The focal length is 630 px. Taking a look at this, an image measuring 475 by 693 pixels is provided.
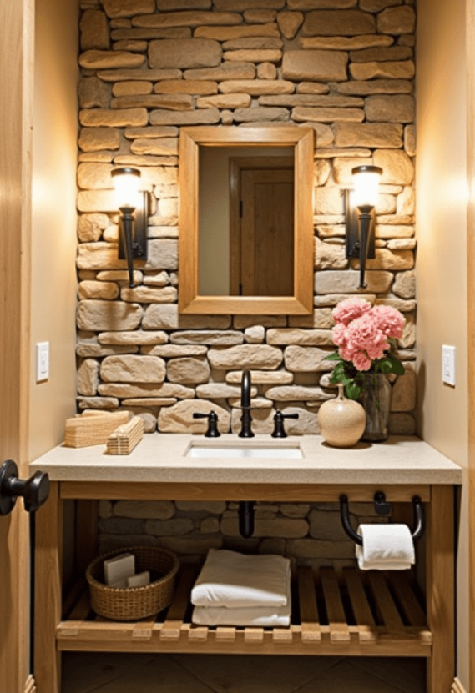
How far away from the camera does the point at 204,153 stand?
2520mm

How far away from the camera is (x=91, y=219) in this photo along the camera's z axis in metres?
2.55

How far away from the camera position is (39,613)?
201 centimetres

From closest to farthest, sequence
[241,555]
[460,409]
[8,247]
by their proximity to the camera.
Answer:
[8,247] < [460,409] < [241,555]

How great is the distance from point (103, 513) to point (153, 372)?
1.98ft

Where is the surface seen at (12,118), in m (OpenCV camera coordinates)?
(-0.37, -0.37, 1.05)

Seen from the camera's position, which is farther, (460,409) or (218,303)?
(218,303)

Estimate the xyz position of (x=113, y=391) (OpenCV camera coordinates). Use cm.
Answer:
(-50, 18, 256)

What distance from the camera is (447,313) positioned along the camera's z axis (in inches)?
81.9

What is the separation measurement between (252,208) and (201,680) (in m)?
1.74

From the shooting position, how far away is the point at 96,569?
2.33 m

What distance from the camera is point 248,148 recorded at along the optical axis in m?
2.50

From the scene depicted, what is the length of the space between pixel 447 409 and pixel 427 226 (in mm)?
695

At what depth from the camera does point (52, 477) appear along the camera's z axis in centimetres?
201

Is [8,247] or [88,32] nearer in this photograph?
[8,247]

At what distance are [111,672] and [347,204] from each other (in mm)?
1948

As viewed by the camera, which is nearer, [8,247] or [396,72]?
[8,247]

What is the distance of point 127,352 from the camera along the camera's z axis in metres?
2.56

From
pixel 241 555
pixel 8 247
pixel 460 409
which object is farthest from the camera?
pixel 241 555

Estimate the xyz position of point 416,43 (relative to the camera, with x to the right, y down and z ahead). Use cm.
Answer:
(70, -119, 249)

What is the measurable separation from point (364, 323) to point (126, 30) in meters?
1.51

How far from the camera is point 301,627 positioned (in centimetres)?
203

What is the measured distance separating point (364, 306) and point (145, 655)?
5.06 feet
